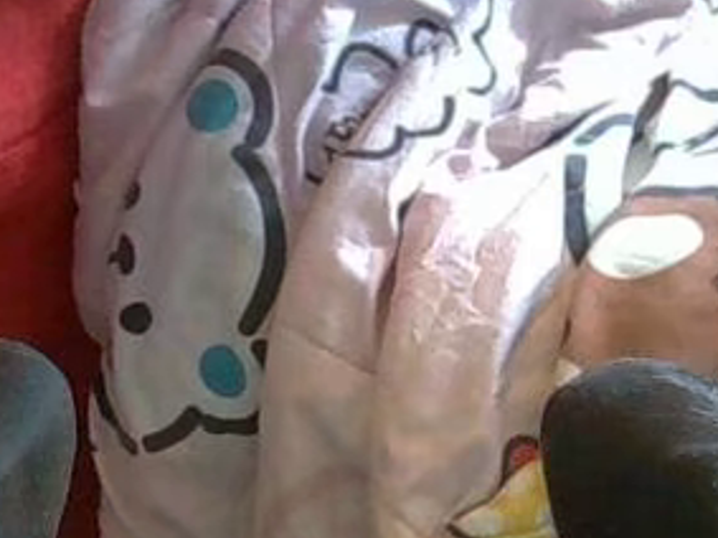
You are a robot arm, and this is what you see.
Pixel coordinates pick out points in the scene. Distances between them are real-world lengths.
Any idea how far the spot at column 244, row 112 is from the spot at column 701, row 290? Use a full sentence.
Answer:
The spot at column 701, row 290 lies at a distance from the spot at column 244, row 112 of about 22.1 cm.
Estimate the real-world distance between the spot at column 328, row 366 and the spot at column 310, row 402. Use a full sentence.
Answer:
Between the spot at column 328, row 366 and the spot at column 310, row 402, the distance is 1.8 cm.
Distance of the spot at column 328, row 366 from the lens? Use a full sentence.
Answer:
The z-distance from the camera to the spot at column 328, row 366 is 44.4 cm.
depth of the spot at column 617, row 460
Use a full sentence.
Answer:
In this image, the depth of the spot at column 617, row 460 is roughly 9.0 cm.
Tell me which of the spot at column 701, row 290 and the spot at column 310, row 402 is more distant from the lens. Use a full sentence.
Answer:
Measured from the camera, the farther of the spot at column 701, row 290 and the spot at column 310, row 402 is the spot at column 310, row 402.
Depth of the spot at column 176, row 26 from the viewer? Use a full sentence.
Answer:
The z-distance from the camera to the spot at column 176, row 26 is 50.8 cm.
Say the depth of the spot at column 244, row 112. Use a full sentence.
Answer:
Looking through the camera, the spot at column 244, row 112 is about 48.9 cm away.
